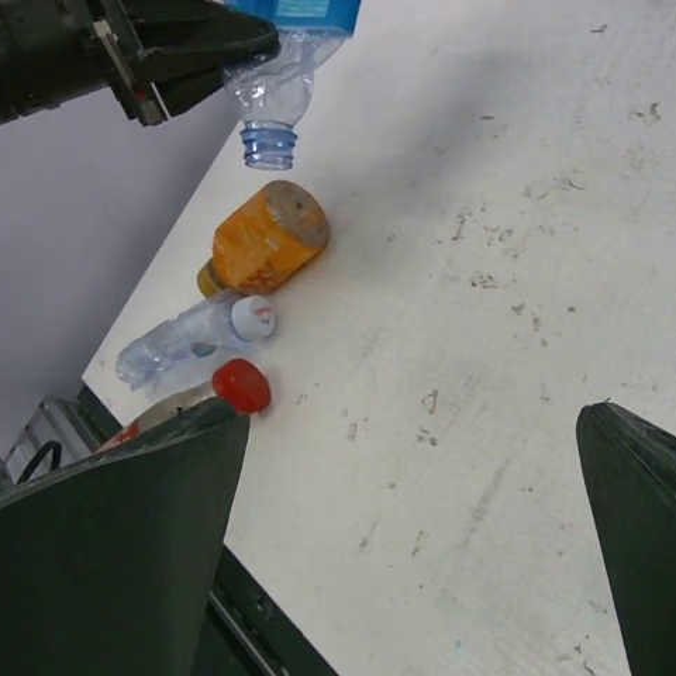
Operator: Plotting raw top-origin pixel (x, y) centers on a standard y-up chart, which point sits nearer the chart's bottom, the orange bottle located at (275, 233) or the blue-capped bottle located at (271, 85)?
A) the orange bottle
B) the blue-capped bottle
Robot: B) the blue-capped bottle
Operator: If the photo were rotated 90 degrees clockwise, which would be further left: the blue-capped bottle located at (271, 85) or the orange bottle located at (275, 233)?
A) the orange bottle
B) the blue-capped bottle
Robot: A) the orange bottle
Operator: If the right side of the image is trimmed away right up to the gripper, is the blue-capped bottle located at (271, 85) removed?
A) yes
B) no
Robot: B) no
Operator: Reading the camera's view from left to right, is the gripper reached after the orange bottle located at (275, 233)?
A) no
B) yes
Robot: B) yes
